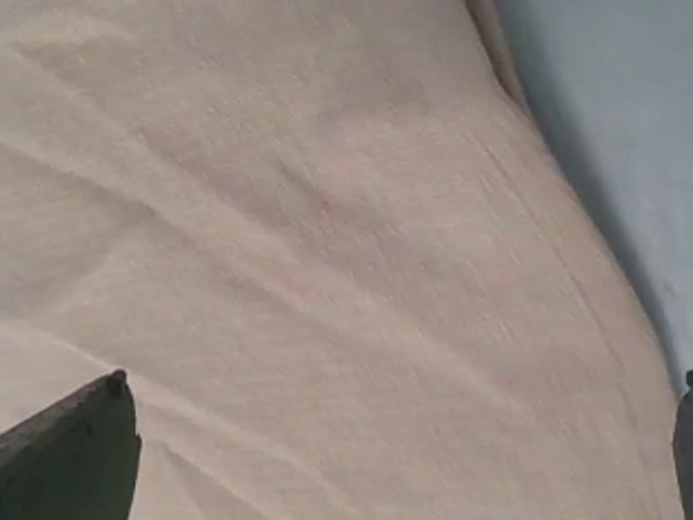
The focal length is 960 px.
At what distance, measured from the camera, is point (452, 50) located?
15.4cm

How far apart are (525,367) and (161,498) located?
13.5 cm

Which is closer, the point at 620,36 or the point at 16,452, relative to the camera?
the point at 16,452

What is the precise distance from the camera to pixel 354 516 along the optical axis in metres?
0.23

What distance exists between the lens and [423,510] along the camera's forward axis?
21.1 cm

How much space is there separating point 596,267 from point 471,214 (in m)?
0.02

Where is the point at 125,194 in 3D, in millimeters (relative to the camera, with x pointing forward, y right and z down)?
(216, -48, -14)

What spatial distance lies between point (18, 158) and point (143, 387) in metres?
0.06

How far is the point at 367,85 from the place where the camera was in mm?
167

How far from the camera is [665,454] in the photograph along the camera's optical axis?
0.17 m

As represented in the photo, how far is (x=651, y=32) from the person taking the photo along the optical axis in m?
0.14

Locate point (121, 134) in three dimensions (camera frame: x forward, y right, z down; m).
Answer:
(0.207, -0.047, -0.026)

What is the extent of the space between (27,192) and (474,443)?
12.3cm

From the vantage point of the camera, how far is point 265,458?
23.4cm

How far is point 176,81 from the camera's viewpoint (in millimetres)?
191

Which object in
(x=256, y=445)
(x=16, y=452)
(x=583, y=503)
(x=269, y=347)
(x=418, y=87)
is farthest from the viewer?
(x=256, y=445)

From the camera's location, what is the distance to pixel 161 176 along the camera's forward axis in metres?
0.21

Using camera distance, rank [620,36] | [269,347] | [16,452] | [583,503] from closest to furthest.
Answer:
[16,452], [620,36], [583,503], [269,347]

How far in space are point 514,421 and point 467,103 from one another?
0.211 ft

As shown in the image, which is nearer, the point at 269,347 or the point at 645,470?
the point at 645,470

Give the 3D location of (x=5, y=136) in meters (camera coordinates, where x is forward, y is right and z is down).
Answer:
(0.230, -0.079, -0.029)

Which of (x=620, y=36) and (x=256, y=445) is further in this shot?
(x=256, y=445)

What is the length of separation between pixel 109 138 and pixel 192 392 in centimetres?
6.5
